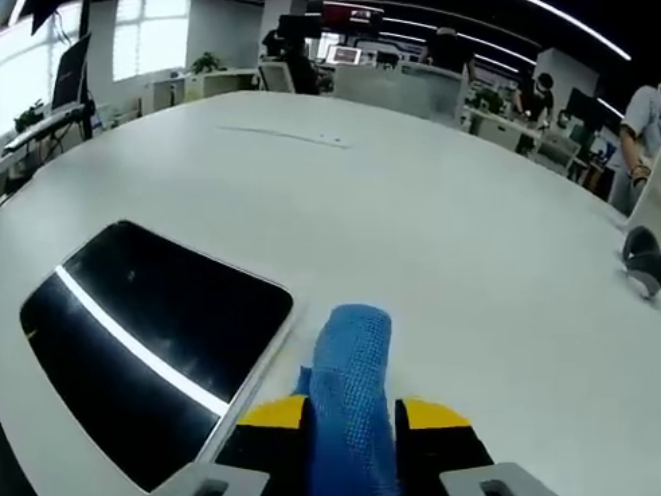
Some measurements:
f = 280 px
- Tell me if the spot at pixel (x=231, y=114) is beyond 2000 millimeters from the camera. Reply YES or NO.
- NO
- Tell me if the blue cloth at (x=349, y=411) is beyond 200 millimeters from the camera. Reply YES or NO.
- NO
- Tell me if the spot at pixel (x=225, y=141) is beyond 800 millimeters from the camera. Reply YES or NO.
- NO
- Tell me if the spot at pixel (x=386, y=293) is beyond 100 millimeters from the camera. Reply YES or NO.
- YES
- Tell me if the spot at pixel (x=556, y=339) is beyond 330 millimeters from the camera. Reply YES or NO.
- NO
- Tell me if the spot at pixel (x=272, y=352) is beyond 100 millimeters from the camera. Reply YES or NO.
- YES
